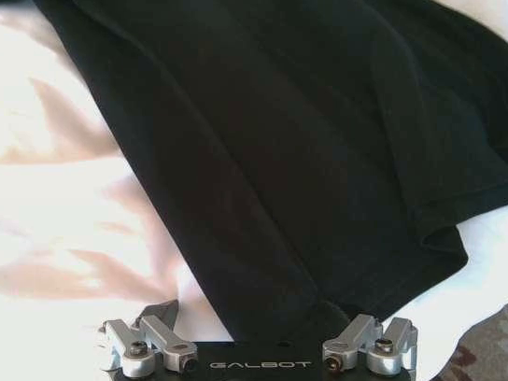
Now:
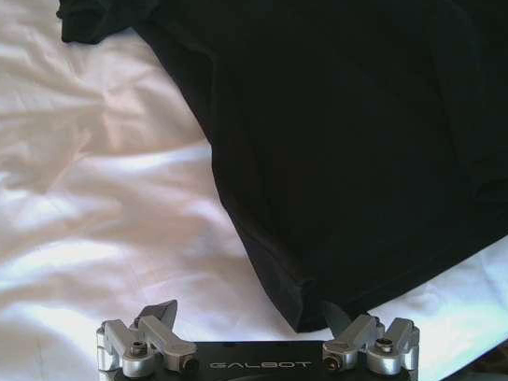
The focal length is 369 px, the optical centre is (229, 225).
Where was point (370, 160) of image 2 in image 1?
[310, 197]
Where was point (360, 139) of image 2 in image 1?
[301, 172]
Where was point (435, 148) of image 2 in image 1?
[378, 190]
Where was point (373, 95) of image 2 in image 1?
[315, 122]
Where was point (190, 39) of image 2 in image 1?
[106, 26]
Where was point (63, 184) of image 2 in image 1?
out of view
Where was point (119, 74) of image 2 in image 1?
[11, 56]
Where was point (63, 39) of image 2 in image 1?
out of view
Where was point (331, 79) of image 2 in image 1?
[271, 98]
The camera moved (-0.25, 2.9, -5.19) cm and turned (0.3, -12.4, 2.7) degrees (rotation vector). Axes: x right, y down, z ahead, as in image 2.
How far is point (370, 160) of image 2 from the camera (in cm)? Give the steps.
In image 1: (310, 197)
Lens distortion: small
Corrected for the turn = (310, 197) rotated by (-0.3, 12.4, -2.7) degrees = (398, 191)
Disparity in y = 191 - 160 = 31 px
Pixels from centre = 191 - 225 = -34 px
Depth = (focal length * move down - pixels from centre * move ahead) / disparity = (369 * 2.9 - (-34) * (-5.19)) / 31 = (1070.1 - 176.46) / 31 = 893.64 / 31 = 28.8 cm
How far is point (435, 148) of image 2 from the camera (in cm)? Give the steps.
In image 1: (378, 190)
Lens distortion: small
Corrected for the turn = (378, 190) rotated by (-0.3, 12.4, -2.7) degrees = (479, 178)
Disparity in x = 479 - 435 = 44 px
Pixels from centre = 479 - 229 = 250 px
Depth = (focal length * move right - pixels from centre * move ahead) / disparity = (369 * (-0.25) - 250 * (-5.19)) / 44 = (-92.25 - (-1297.5)) / 44 = 1205.25 / 44 = 27.4 cm
